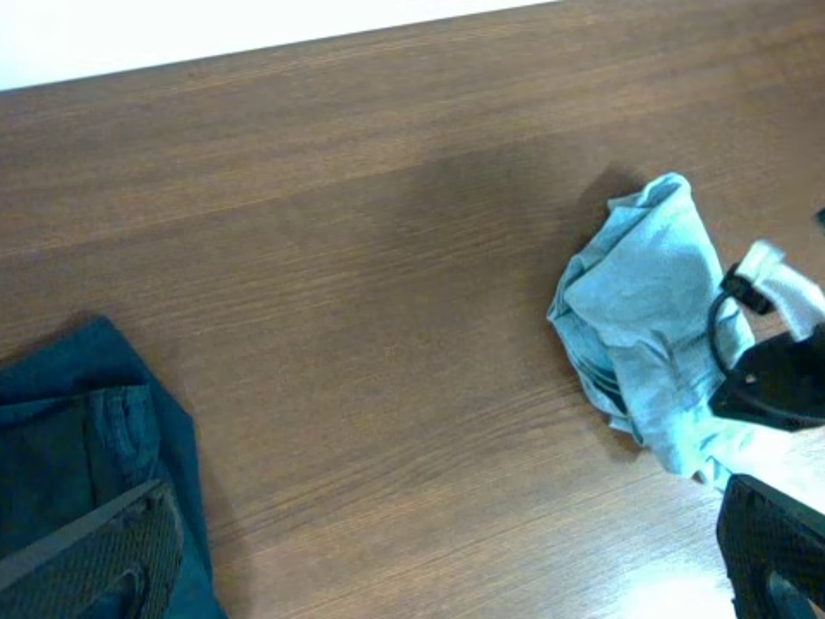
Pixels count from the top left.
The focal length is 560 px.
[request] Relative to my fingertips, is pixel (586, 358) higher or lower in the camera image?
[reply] Higher.
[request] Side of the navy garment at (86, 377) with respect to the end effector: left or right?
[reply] Left.
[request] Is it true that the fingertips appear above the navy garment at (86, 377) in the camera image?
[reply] No.
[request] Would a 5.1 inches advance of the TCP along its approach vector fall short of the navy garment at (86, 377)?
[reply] Yes.
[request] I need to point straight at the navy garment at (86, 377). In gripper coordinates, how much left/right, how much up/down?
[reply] Left 11.0 inches; down 6.3 inches.
